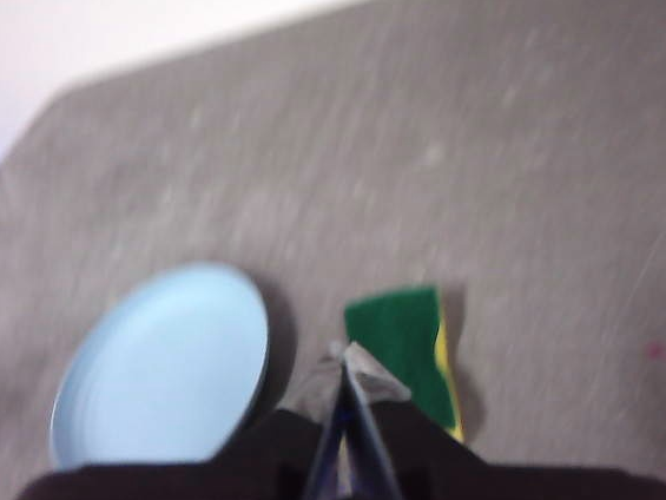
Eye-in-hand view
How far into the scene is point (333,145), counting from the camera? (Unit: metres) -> 0.539 metres.
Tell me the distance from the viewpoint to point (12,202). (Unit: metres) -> Roughly 0.784 metres.
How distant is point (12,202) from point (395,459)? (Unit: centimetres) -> I'd say 85.4 centimetres.
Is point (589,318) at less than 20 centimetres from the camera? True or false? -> False.
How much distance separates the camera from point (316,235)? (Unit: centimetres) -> Roughly 47.3 centimetres.
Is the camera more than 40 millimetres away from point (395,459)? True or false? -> True.
